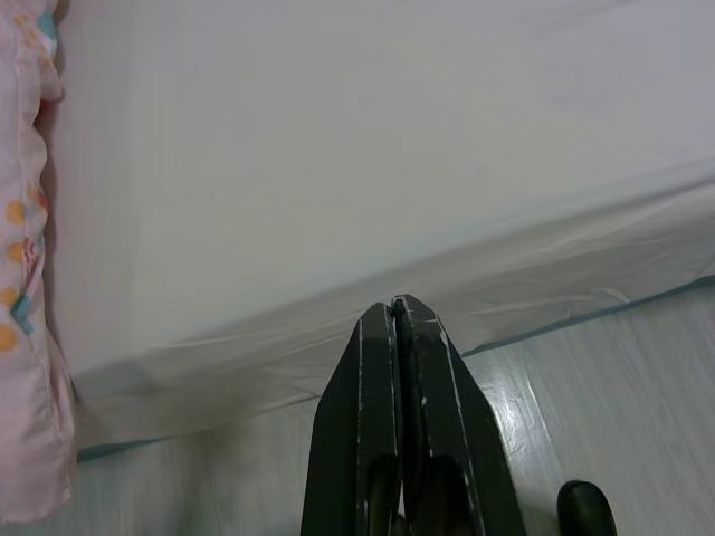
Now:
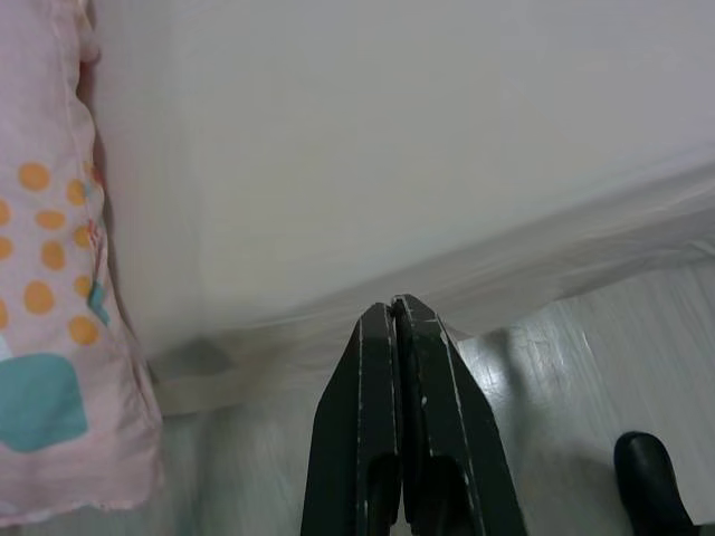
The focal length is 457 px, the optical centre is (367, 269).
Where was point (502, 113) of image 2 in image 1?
[415, 161]
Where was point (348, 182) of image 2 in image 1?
[273, 216]
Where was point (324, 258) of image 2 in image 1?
[244, 283]
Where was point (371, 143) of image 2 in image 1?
[297, 182]
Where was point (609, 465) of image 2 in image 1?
[552, 513]
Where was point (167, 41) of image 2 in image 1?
[124, 86]
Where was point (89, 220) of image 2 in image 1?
[26, 238]
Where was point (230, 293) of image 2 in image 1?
[154, 312]
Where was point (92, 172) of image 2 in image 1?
[36, 196]
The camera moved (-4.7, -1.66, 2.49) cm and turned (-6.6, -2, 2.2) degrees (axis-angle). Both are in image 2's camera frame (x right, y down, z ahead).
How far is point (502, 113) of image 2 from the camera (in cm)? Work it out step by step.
Same point in image 1: (415, 161)
Lens distortion: small
Corrected for the turn = (415, 161) rotated by (6.6, 2, -2.2) degrees = (428, 101)
Parallax in x = 428 - 502 = -74 px
Pixels from centre = 428 - 367 = 61 px
Depth = (focal length * move right - pixels from centre * move ahead) / parallax = (457 * (-4.7) - 61 * 2.49) / (-74) = (-2147.9 - 151.89) / (-74) = -2299.79 / (-74) = 31.1 cm
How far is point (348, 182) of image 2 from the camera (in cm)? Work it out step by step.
Same point in image 1: (273, 216)
Lens distortion: small
Corrected for the turn = (273, 216) rotated by (6.6, 2, -2.2) degrees = (285, 166)
Parallax in x = 285 - 348 = -63 px
Pixels from centre = 285 - 367 = -82 px
Depth = (focal length * move right - pixels from centre * move ahead) / parallax = (457 * (-4.7) - (-82) * 2.49) / (-63) = (-2147.9 - (-204.18)) / (-63) = -1943.72 / (-63) = 30.9 cm
